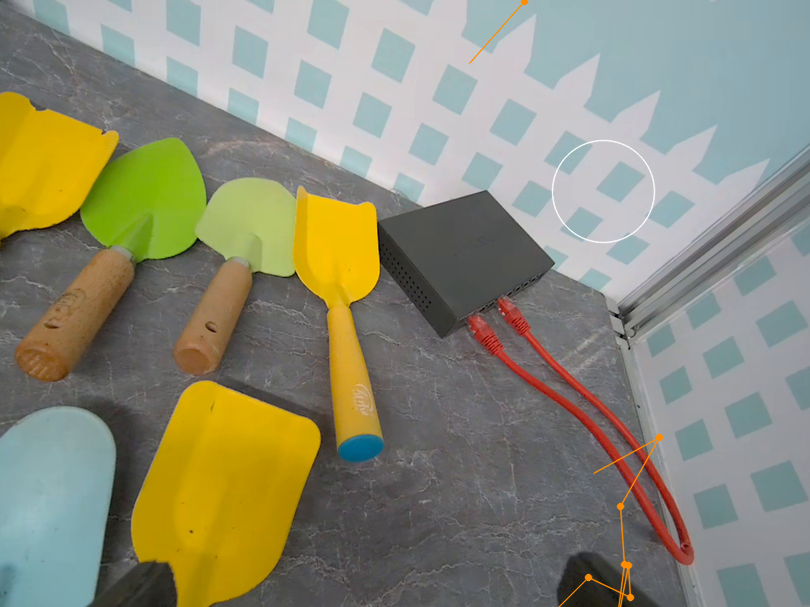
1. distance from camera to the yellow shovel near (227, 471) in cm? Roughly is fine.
21cm
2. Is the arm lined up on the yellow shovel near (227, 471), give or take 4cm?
nope
